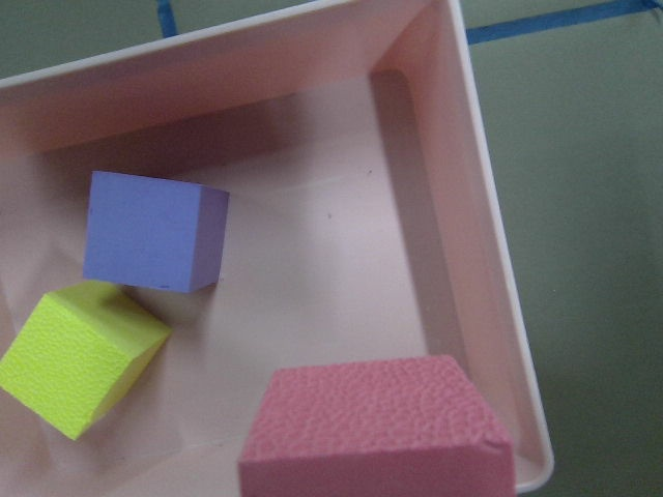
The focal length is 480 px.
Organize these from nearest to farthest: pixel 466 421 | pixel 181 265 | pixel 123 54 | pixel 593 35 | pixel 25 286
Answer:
pixel 466 421 < pixel 123 54 < pixel 181 265 < pixel 593 35 < pixel 25 286

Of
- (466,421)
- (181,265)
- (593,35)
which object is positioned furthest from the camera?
(593,35)

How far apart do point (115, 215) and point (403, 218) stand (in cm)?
17.6

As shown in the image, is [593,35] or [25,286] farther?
[25,286]

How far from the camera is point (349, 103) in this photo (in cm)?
31.5

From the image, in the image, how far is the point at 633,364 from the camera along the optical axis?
0.325 m

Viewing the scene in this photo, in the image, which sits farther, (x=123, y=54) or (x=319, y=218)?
(x=319, y=218)

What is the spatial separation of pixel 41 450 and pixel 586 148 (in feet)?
1.406

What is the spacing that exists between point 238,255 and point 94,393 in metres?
0.118

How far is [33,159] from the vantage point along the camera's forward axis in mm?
324

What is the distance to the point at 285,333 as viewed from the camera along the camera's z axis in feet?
1.078

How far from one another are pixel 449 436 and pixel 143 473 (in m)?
0.306

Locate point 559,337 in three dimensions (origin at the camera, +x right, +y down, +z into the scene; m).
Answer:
(0.154, 0.061, 0.325)

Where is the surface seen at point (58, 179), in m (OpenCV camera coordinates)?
(-0.186, -0.046, 0.324)

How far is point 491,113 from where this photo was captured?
315 mm

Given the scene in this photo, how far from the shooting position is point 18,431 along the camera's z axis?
323 mm

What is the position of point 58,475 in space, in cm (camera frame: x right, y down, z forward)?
(-19.5, 16.3, 34.0)

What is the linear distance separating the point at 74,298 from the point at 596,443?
354mm

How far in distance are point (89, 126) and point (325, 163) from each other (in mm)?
149

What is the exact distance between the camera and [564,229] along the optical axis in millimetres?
320

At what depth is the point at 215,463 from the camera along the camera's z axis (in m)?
0.316

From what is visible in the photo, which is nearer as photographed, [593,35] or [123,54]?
[123,54]

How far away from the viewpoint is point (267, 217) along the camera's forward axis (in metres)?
0.323
